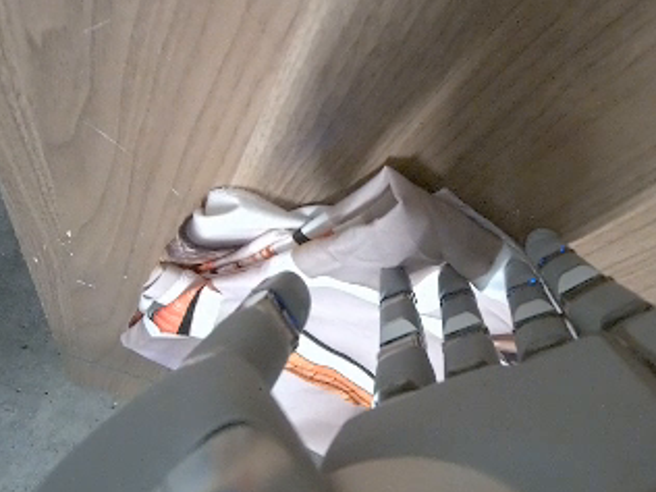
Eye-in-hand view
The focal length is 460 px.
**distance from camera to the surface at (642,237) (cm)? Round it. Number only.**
17

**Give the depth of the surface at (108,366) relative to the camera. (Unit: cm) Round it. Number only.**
67

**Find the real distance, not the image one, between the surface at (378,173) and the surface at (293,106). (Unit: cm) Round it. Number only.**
4

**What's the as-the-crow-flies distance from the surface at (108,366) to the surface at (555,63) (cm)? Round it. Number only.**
68

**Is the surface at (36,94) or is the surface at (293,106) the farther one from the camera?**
surface at (36,94)

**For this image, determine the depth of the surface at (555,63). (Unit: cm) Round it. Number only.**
12

